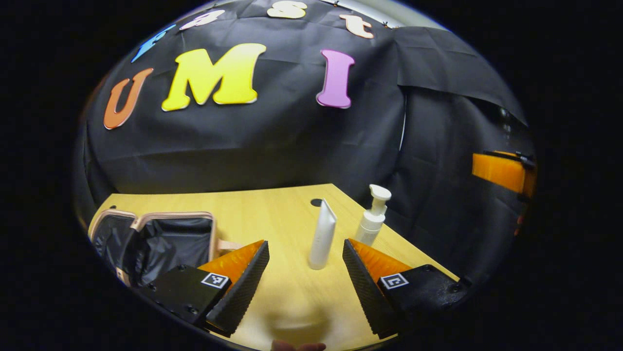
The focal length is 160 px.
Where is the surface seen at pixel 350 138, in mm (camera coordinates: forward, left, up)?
(591, -161, 178)

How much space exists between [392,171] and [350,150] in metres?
0.33

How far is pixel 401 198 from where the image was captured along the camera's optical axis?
688mm

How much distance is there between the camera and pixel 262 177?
0.54 meters

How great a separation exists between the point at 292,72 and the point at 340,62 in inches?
7.66

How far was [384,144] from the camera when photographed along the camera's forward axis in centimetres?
66.1

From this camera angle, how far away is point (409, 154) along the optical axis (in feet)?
2.08

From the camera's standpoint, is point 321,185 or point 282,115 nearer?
point 282,115

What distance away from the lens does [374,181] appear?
0.75 metres

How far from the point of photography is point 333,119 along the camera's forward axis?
0.53m

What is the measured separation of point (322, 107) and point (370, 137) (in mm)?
268

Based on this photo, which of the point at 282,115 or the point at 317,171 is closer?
the point at 282,115

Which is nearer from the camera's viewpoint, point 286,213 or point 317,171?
point 286,213

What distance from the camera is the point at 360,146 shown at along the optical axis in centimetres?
62.5

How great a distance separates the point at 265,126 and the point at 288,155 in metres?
0.14

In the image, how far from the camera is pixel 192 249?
0.685 feet

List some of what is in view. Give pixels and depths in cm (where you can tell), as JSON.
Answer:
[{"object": "white tube", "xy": [322, 236]}, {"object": "white pump bottle", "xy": [374, 217]}, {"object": "small suitcase", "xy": [160, 241]}, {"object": "wooden table", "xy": [272, 215], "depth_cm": 40.4}]

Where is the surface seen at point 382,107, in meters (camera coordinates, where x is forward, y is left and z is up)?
(0.569, -0.318, 0.351)
